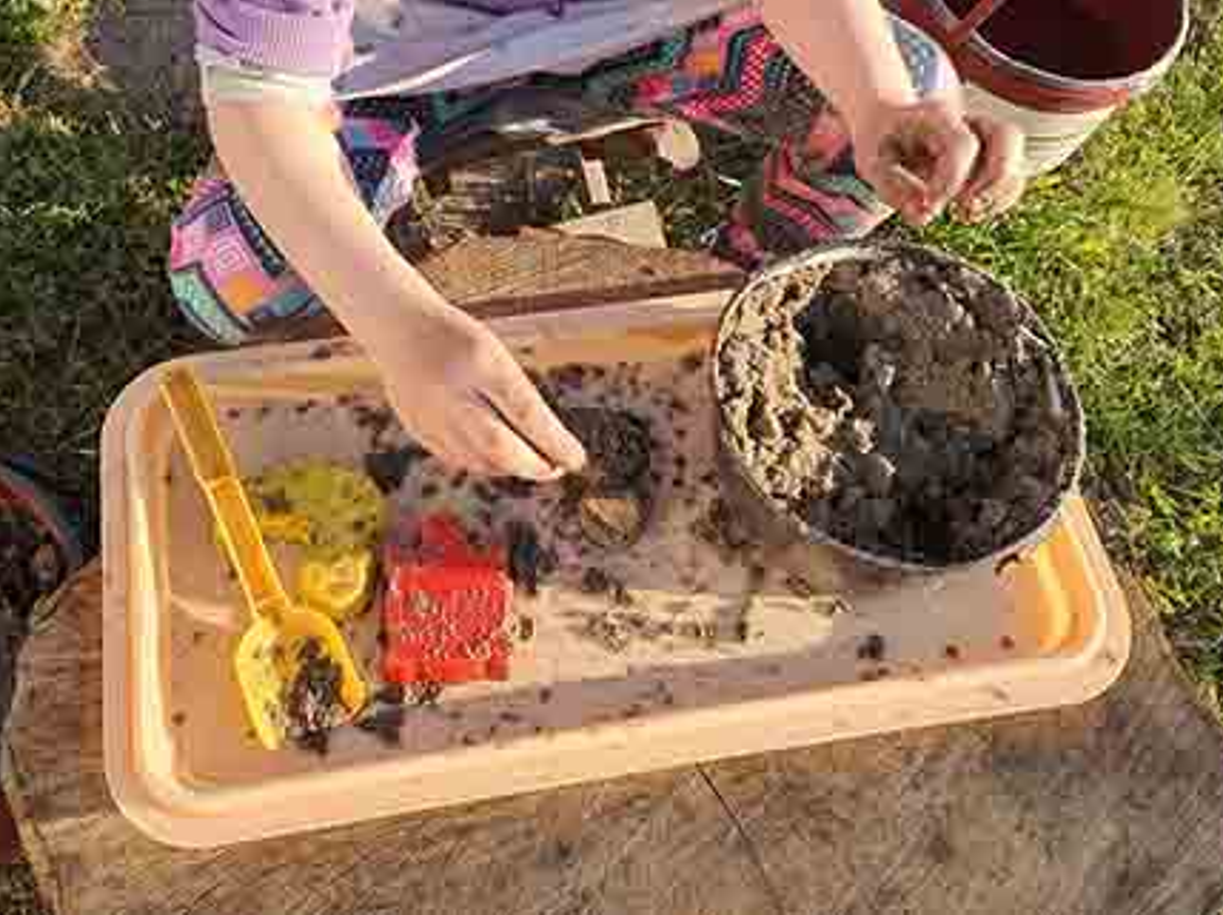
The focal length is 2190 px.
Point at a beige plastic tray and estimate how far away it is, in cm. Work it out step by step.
Position in the image: (574, 671)
Endpoints: (112, 602), (1130, 628)
Apparent size = √((1130 - 112)² + (628 - 602)²) = 1018 px
Actual size ≈ 48.5 cm
Distance from the camera = focal length × actual size / apparent size = 2190 × 48.5 / 1018 = 104.3 cm
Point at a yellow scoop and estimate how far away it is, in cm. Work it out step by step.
Position in the image: (269, 605)
Endpoints: (175, 369), (300, 716)
Apparent size = √((300 - 175)² + (716 - 369)²) = 369 px
Actual size ≈ 17.1 cm
Distance from the camera = focal length × actual size / apparent size = 2190 × 17.1 / 369 = 101.5 cm
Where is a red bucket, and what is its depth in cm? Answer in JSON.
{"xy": [1050, 1], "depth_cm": 145.5}
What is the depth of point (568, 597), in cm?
106.2
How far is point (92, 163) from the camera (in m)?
1.466
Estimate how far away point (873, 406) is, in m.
1.015
